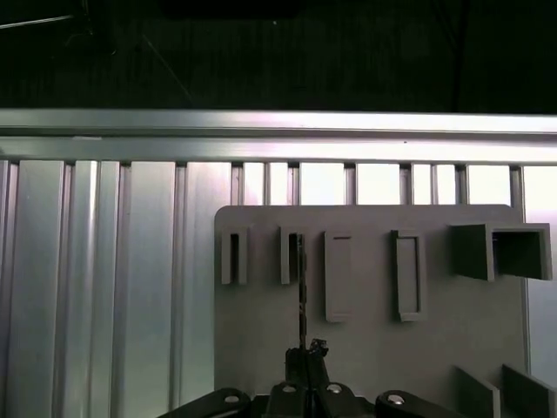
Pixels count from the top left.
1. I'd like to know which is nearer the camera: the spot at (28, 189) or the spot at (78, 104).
the spot at (28, 189)
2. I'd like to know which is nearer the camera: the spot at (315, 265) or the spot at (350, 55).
the spot at (315, 265)
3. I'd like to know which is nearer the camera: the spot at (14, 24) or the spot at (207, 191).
the spot at (207, 191)
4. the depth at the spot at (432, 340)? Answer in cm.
23.1 cm
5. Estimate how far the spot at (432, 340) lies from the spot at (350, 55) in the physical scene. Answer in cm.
101.6 cm
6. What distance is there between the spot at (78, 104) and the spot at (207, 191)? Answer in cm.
105.9 cm
